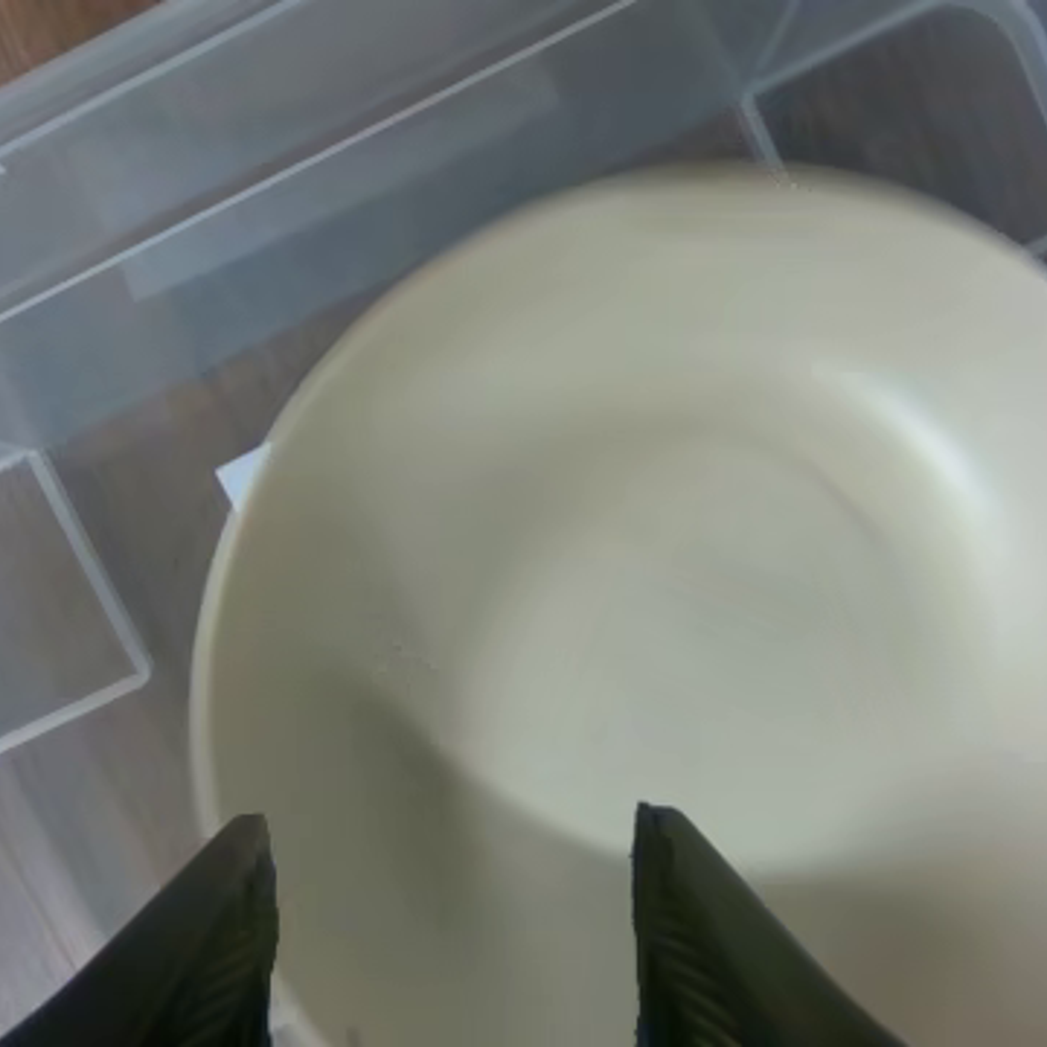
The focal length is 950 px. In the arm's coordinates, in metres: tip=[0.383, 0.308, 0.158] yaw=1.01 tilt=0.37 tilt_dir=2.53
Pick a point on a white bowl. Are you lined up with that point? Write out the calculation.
White bowl: pixel (734, 536)
Where the gripper would land: (420, 614)
Offset right in the picture ≈ 0.078 m
Offset up in the picture ≈ 0.024 m
Picture right, in the arm's axes = (cos(yaw), sin(yaw)) = (cos(1.01), sin(1.01)) = (0.532, 0.847)
Picture up, in the arm's axes = (-sin(yaw), cos(yaw)) = (-0.847, 0.532)
Move = offset right × picture right + offset up × picture up = 0.078 × (0.532, 0.847) + 0.024 × (-0.847, 0.532) = (0.021, 0.079) m
Goal = tip + move = (0.383, 0.308) + (0.021, 0.079) = (0.404, 0.387) m
Distance to move = √(0.021² + 0.079²) = 0.082 m
Lined up (within 0.02 m)? 0.082 ≥ 0.02, so no
